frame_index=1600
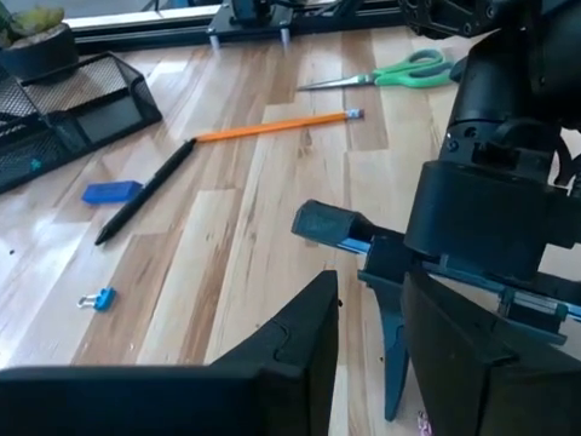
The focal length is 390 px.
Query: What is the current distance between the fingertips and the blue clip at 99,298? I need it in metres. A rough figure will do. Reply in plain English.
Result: The separation between the fingertips and the blue clip at 99,298 measures 0.24 m.
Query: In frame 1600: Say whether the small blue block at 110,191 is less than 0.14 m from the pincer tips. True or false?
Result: false
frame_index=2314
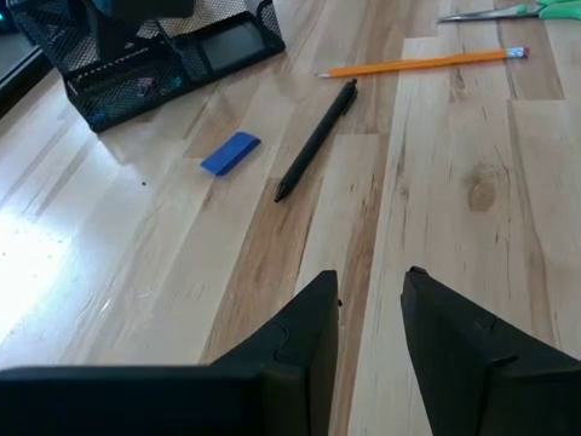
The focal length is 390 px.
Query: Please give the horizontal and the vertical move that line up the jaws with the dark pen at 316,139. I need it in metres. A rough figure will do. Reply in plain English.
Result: You point straight at the dark pen at 316,139 after moving 0.03 m left and 0.01 m up.
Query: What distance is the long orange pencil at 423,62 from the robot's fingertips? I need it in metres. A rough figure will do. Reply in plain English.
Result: The Euclidean distance from the gripper fingertips to the long orange pencil at 423,62 is 0.29 m.
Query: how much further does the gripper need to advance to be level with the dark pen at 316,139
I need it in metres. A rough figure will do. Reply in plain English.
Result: The remaining forward travel before the fingers are even with the dark pen at 316,139 is 0.21 m.
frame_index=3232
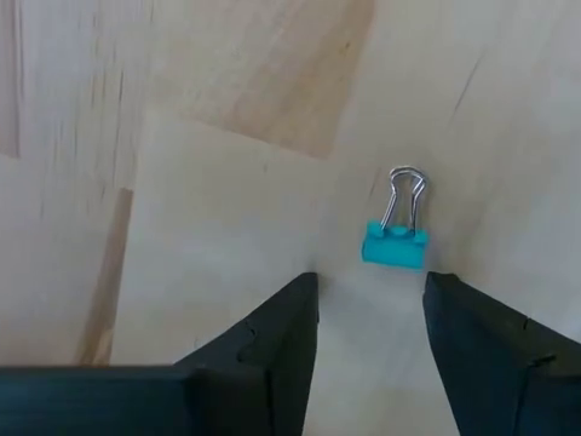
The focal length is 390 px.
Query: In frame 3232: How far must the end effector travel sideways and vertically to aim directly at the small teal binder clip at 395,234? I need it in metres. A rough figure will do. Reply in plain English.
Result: The sideways and vertical offset from the gripper's axis to the small teal binder clip at 395,234 is 0.00 m right and 0.02 m up.
